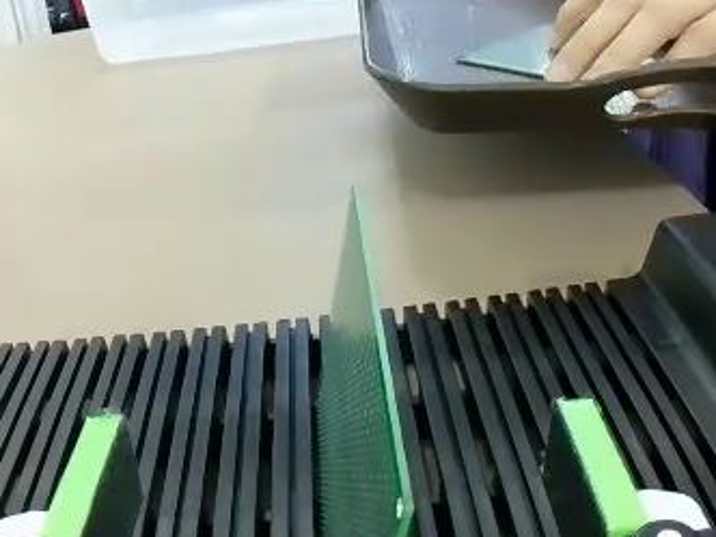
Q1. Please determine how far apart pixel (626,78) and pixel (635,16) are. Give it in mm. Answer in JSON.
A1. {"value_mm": 45}

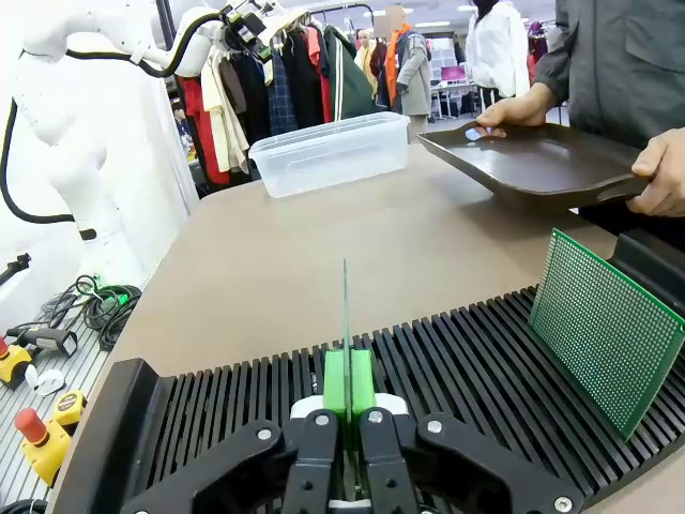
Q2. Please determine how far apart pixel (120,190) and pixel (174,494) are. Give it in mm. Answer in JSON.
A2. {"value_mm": 2007}

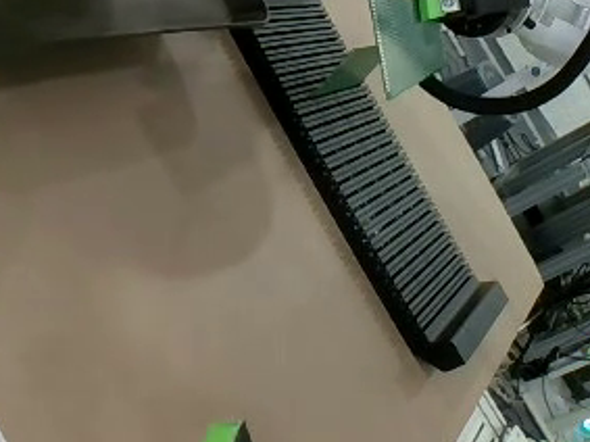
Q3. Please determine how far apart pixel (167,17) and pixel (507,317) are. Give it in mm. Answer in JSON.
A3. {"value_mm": 591}

